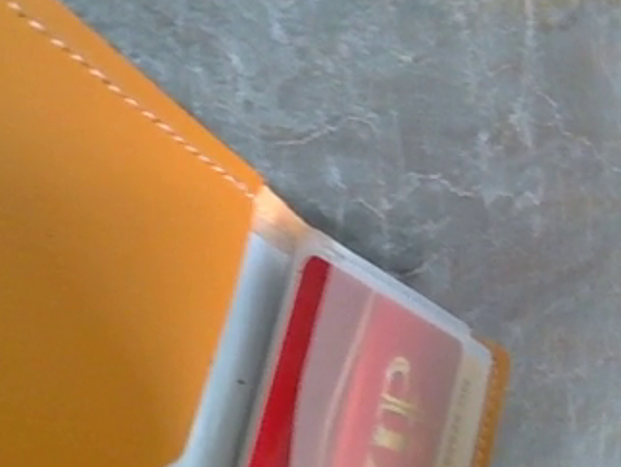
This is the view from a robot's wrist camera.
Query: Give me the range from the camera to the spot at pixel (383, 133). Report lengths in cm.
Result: Approximately 15.1cm.
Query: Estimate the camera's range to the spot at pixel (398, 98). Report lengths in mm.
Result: Approximately 155mm.
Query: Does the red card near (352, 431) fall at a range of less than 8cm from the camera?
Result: No.
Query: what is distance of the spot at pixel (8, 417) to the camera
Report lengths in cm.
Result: Approximately 8.0cm.
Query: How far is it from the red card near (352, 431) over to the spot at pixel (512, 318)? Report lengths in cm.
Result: Approximately 8.9cm.
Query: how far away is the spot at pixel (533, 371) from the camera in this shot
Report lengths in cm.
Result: Approximately 21.0cm.
